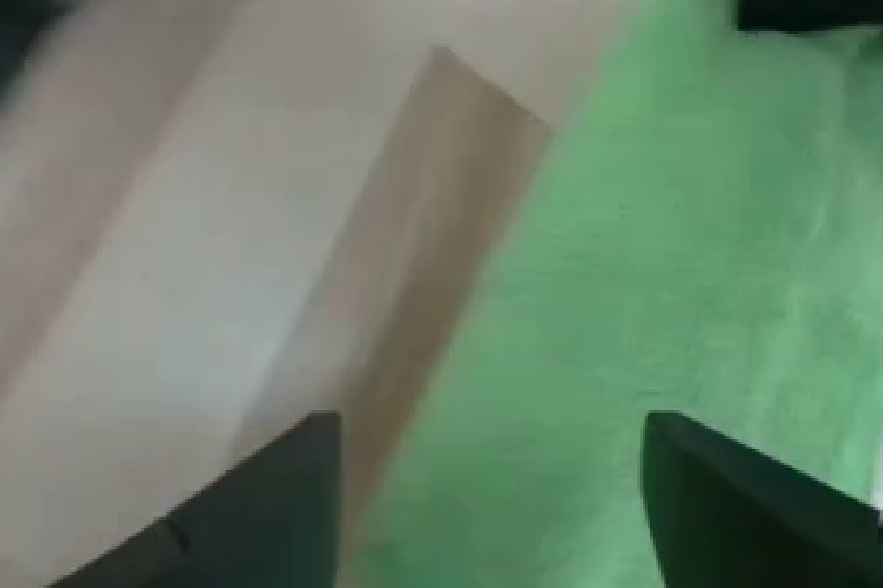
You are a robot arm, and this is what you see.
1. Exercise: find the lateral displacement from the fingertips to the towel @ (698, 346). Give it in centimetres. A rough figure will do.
5cm to the right
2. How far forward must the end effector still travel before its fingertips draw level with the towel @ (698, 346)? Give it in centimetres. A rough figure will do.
roughly 7cm
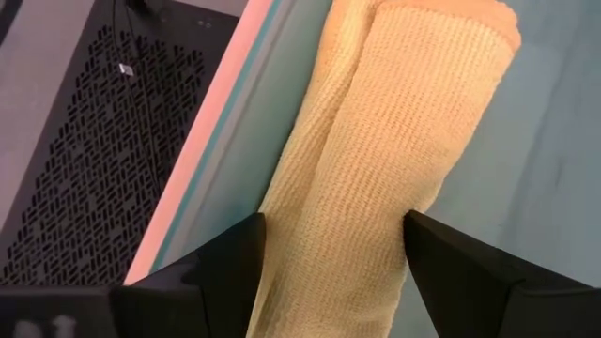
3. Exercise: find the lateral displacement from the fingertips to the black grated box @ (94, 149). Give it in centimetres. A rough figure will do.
28cm to the left
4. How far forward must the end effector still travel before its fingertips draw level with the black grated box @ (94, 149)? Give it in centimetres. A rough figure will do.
roughly 28cm
